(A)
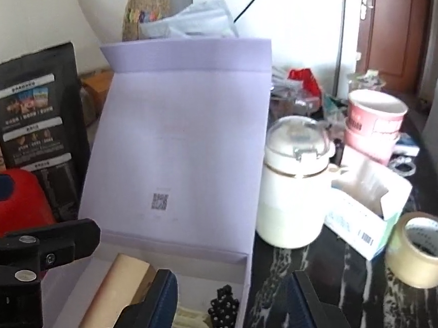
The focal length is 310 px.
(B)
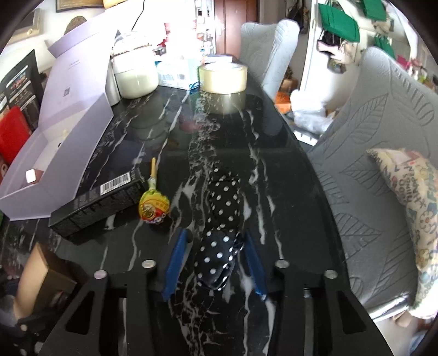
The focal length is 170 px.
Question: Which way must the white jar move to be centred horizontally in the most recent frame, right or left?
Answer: Right.

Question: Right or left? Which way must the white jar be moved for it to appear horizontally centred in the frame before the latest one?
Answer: Left.

